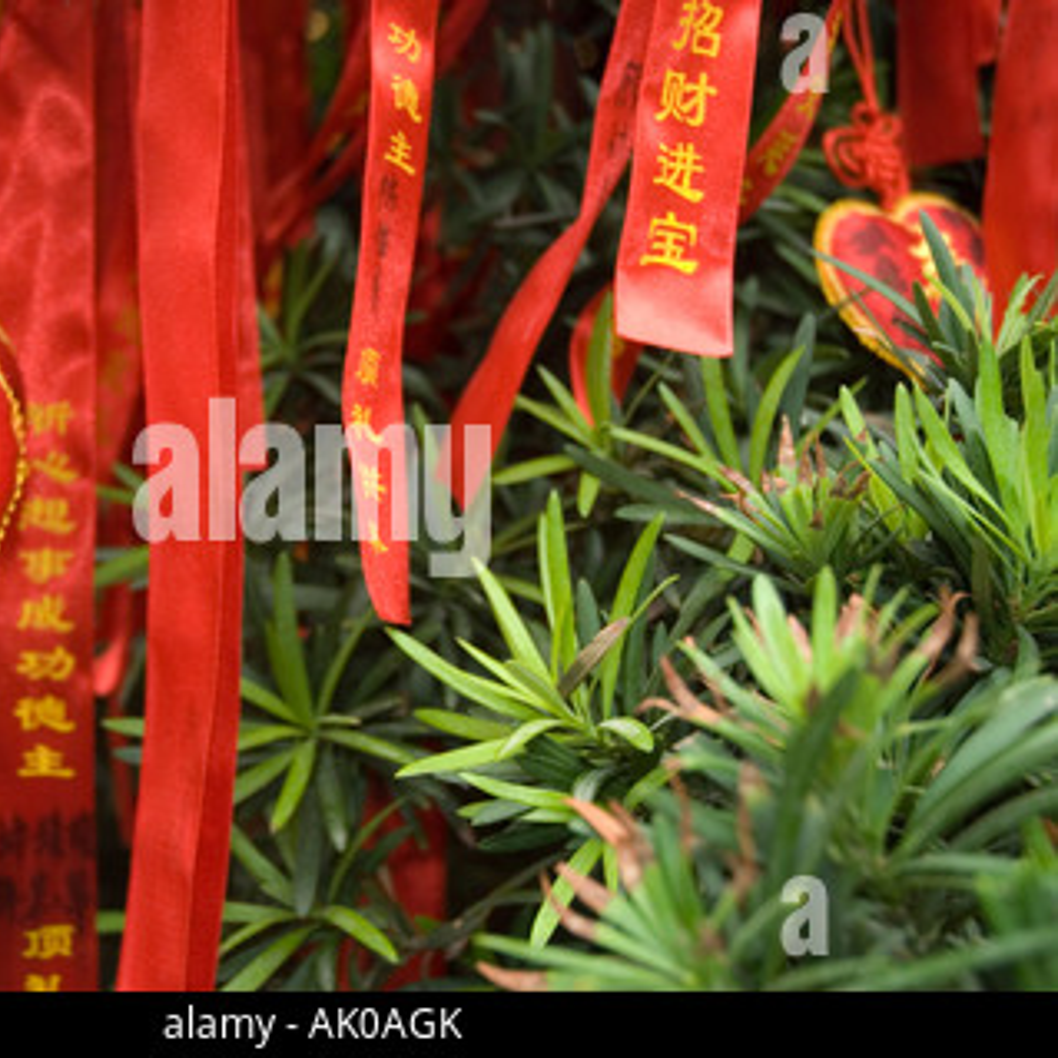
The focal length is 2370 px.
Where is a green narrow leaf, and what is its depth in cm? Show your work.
Location: (266, 960)
Edges: (223, 990), (313, 926)
Apparent span = √((313 - 223)² + (990 - 926)²) = 110 px
True span ≈ 3.1 cm
Depth = focal length · true span / apparent span = 2370 · 3.1 / 110 = 66.8 cm
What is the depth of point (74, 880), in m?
0.706
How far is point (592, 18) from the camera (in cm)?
78.6
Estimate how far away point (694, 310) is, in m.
0.626
